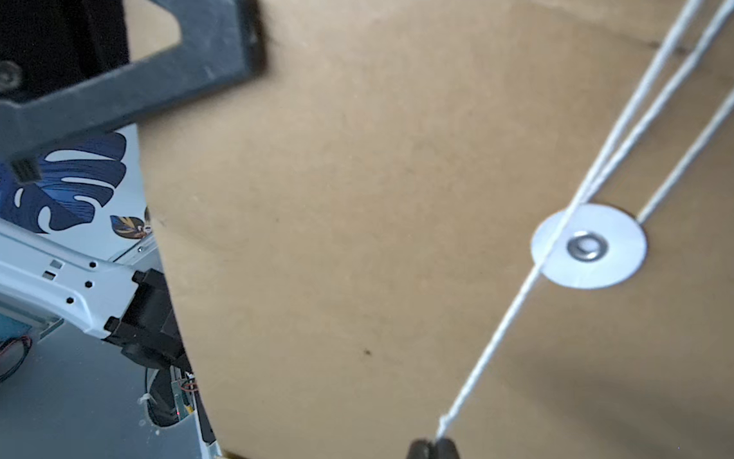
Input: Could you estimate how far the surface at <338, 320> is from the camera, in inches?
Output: 5.7 inches or so.
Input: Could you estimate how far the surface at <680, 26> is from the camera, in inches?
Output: 2.4 inches or so.
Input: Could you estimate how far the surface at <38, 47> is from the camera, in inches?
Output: 4.9 inches or so.
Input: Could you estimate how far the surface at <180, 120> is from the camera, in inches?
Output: 4.5 inches or so.
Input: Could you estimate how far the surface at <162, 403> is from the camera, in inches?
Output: 23.1 inches or so.
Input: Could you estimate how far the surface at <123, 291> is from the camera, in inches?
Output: 18.3 inches or so.
